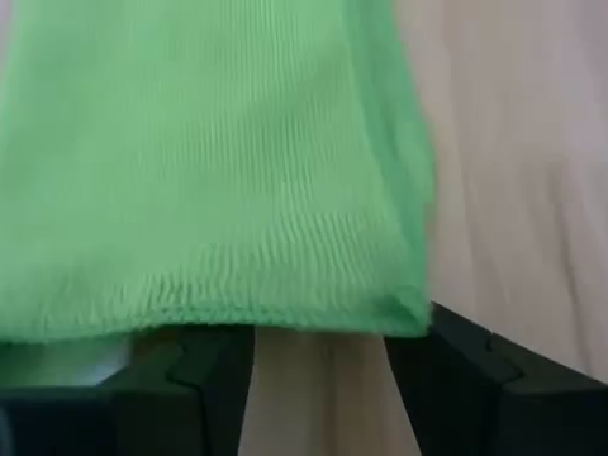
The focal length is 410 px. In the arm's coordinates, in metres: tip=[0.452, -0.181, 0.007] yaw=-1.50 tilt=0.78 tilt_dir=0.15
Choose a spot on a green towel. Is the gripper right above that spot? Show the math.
Green towel: pixel (200, 188)
Spot straight below the gripper: (319, 302)
Offset right in the picture ≈ -0.034 m
Offset up in the picture ≈ 0.034 m
Picture right, in the arm's axes = (cos(yaw), sin(yaw)) = (cos(-1.50), sin(-1.50)) = (0.071, -0.997)
Picture up, in the arm's axes = (-sin(yaw), cos(yaw)) = (0.997, 0.071)
Move = offset right · picture right + offset up · picture up = -0.034 · (0.071, -0.997) + 0.034 · (0.997, 0.071) = (0.031, 0.036) m
Goal = tip + move = (0.452, -0.181) + (0.031, 0.036) = (0.483, -0.145) m
Distance to move = √(0.031² + 0.036²) = 0.048 m
Lined up (within 0.02 m)? 0.048 ≥ 0.02, so no
